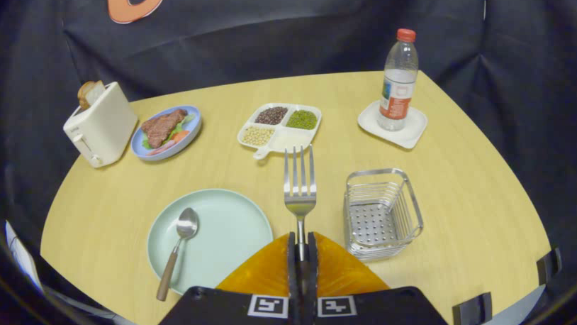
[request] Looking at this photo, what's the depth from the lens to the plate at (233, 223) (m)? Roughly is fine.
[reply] 0.33 metres.
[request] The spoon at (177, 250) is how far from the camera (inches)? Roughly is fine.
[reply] 11 inches.
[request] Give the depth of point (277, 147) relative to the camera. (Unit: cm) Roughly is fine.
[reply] 43 centimetres.
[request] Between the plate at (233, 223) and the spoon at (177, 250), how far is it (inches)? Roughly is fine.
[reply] 4 inches.
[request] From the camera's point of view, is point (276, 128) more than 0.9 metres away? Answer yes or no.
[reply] No.
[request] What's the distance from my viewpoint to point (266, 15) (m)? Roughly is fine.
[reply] 0.61 metres.
